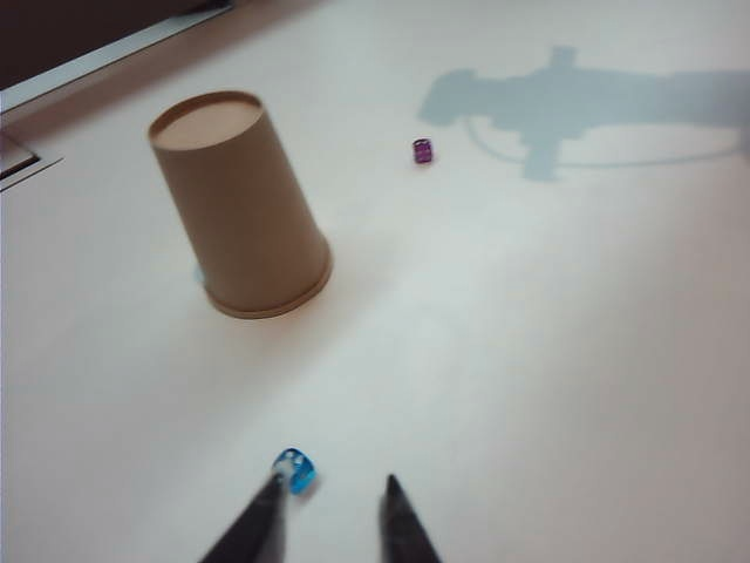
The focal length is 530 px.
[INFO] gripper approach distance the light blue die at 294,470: 0.076 meters
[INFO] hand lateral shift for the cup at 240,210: Left: 0.056 meters
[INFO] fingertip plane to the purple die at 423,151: 0.283 meters
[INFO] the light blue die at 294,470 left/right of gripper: Left
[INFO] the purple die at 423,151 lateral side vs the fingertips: Right
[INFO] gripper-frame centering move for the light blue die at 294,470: Left: 0.025 meters, then down: 0.079 meters
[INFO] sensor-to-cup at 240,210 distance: 0.236 meters
